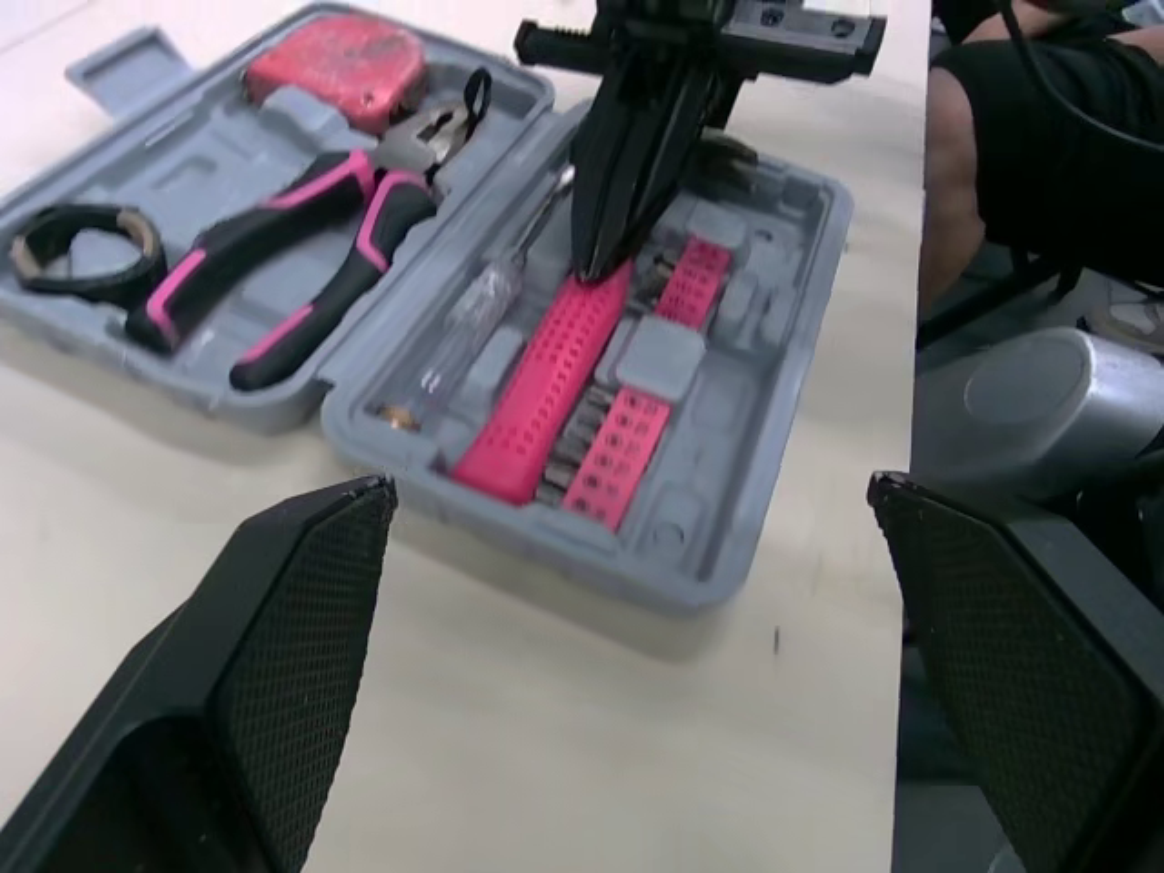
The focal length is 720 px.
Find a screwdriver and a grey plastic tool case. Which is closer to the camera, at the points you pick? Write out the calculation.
Screwdriver: at (475, 317), depth ≈ 22.2 cm
Grey plastic tool case: at (191, 155), depth ≈ 25.5 cm
Depths: 22.2 < 25.5
Answer: screwdriver
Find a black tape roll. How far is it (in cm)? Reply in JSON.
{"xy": [42, 240], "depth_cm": 21.9}
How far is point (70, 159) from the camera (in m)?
0.230
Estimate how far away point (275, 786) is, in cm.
6.5
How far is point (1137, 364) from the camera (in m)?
0.337
